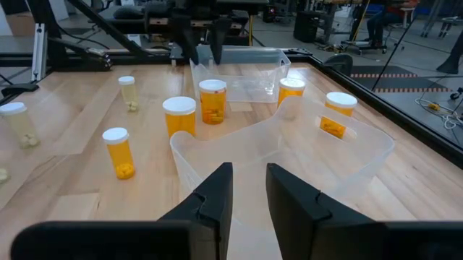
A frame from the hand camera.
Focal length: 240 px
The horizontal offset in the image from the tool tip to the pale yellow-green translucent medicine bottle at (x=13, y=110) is 30.0 cm left.
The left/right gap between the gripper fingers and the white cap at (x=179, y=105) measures 7.9 cm left.
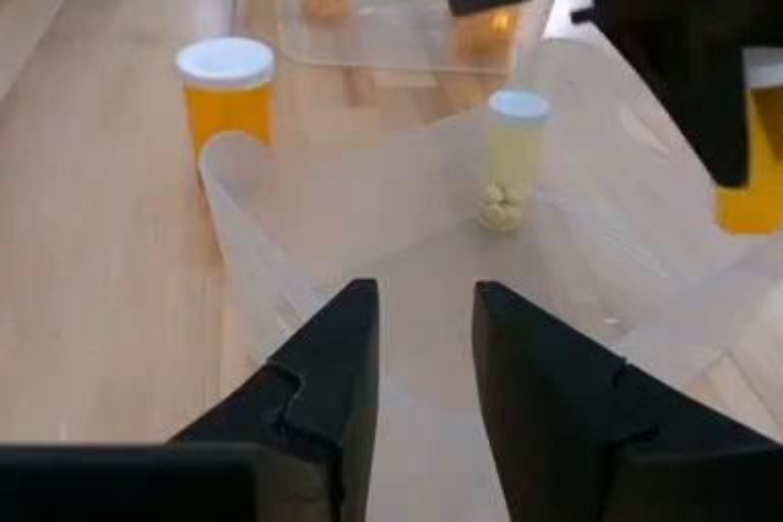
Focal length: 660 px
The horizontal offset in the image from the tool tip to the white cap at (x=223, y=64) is 7.9 cm left.
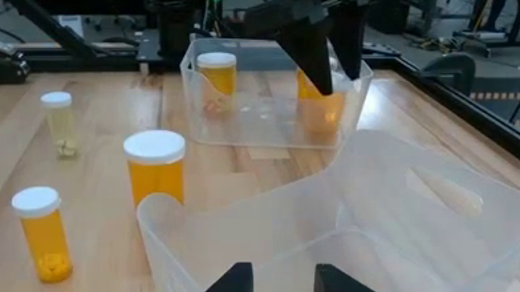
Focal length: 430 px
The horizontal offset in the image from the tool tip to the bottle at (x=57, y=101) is 19.2 cm left.
